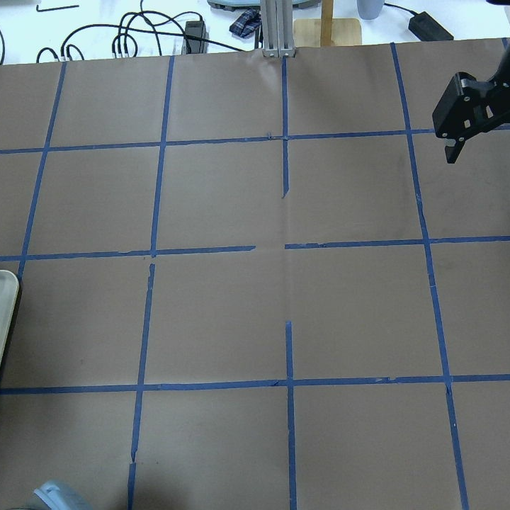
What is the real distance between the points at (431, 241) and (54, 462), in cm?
70.8
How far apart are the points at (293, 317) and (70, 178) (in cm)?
52.7
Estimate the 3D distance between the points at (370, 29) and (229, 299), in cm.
77.7
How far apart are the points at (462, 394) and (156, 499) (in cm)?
48.6
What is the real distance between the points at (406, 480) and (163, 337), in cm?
43.6
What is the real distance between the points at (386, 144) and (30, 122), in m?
0.73
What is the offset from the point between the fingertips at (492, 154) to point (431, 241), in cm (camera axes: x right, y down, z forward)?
4.3, 8.3, 34.7
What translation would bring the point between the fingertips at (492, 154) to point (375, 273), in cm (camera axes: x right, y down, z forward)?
-5.7, 13.9, 33.2
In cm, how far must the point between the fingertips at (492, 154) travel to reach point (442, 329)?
36.6
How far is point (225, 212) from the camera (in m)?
0.92
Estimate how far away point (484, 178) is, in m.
0.92
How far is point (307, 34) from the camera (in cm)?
117.9
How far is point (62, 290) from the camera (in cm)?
87.0
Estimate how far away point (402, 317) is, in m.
0.82
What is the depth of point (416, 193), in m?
0.91
